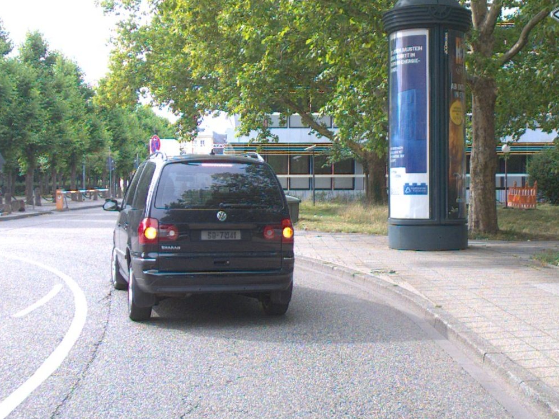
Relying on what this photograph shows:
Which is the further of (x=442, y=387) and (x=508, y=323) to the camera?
(x=508, y=323)

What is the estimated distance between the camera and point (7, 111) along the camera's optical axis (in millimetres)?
48381

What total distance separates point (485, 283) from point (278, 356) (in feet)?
15.2

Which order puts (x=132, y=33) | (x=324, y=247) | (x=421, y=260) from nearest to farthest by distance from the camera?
(x=421, y=260) → (x=324, y=247) → (x=132, y=33)

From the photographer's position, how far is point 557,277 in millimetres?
12047

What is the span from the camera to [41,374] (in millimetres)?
7096

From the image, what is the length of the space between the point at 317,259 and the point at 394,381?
858 centimetres

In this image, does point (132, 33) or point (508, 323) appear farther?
point (132, 33)

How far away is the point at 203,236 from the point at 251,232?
55 cm

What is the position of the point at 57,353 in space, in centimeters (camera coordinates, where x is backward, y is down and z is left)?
(-791, 119, 192)

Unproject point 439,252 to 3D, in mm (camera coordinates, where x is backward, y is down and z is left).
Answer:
(-16275, 741, -2891)

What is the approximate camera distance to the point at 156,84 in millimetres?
41572

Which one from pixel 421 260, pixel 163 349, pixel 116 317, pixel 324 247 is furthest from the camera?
pixel 324 247

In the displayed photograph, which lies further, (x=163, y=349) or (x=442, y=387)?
(x=163, y=349)

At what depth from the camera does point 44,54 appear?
5654 centimetres

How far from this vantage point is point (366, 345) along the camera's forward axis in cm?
825

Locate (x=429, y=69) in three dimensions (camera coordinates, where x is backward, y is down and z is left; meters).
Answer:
(-16.77, -2.49, -2.80)

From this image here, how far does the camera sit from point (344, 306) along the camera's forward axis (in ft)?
35.3

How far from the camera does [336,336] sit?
884 cm

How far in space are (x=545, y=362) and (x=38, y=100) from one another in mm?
45581

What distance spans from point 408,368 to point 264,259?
7.22ft

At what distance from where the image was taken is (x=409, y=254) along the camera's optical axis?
15928mm

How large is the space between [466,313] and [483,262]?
5209 millimetres
